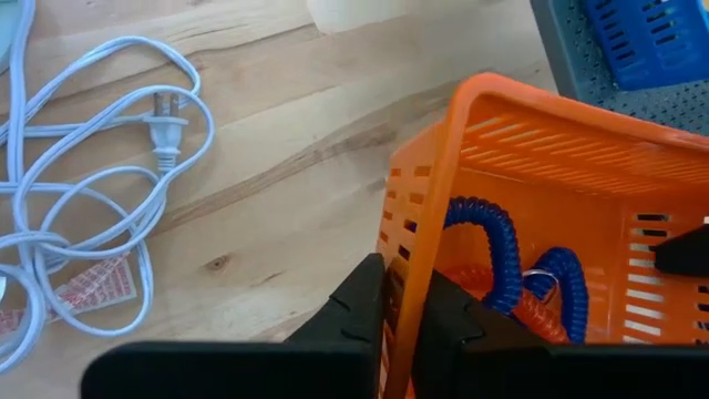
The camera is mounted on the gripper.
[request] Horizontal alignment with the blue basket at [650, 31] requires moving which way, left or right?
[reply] right
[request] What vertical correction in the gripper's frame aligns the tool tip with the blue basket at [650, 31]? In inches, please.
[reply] 3.1 up
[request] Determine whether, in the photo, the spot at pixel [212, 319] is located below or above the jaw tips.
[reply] below
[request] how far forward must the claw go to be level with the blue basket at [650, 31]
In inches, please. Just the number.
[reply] 5.3
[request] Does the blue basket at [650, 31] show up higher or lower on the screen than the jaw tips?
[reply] higher
